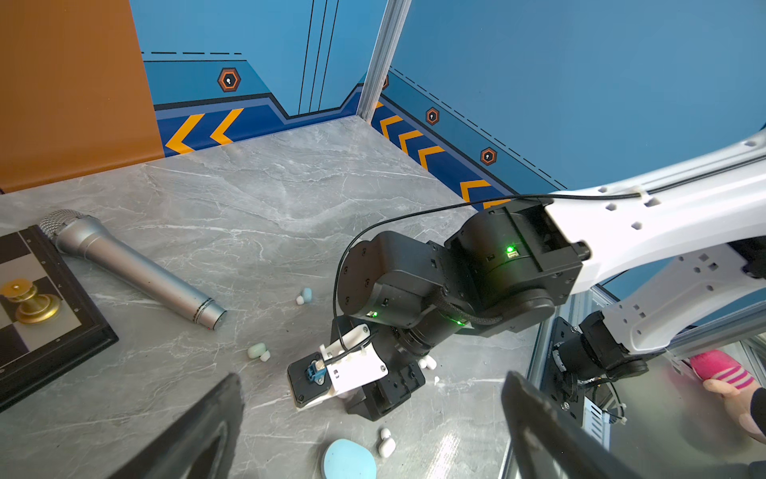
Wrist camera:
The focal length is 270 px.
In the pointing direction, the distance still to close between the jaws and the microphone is 22.7 cm.
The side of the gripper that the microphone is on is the left.
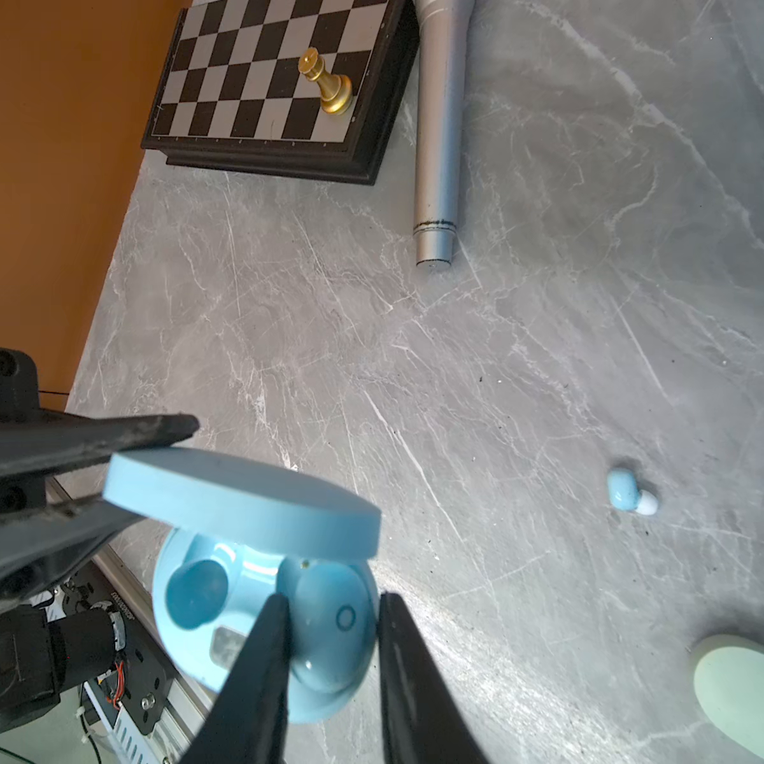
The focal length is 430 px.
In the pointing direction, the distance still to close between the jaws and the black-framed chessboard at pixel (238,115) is 42.0 cm.
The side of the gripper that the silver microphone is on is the right.
